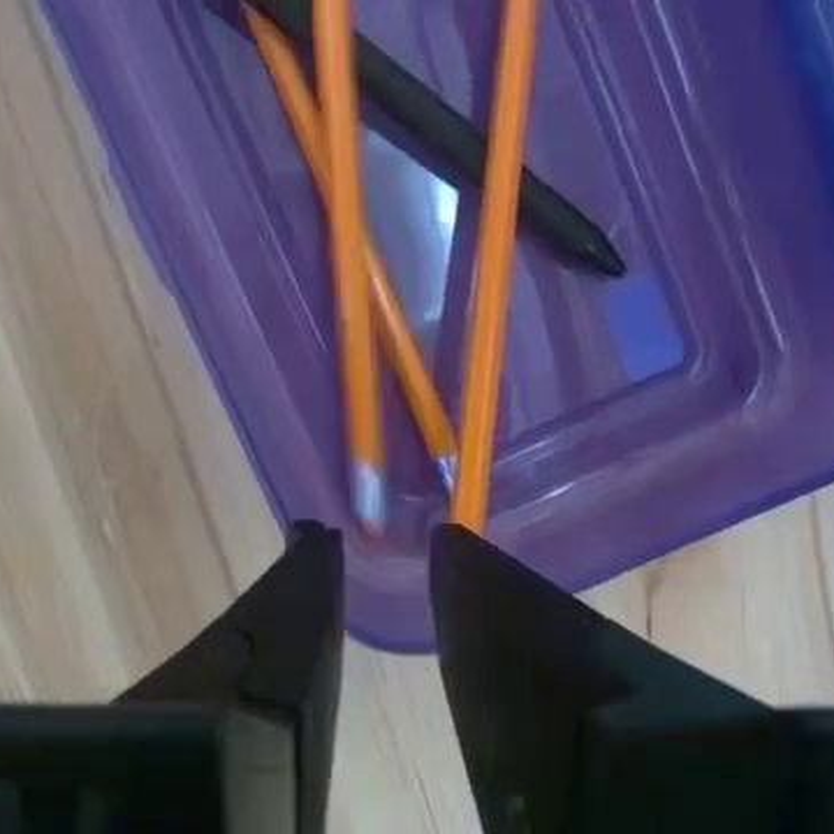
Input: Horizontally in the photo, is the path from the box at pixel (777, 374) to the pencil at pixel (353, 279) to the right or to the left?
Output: left
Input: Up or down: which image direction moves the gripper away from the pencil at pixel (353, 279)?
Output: down
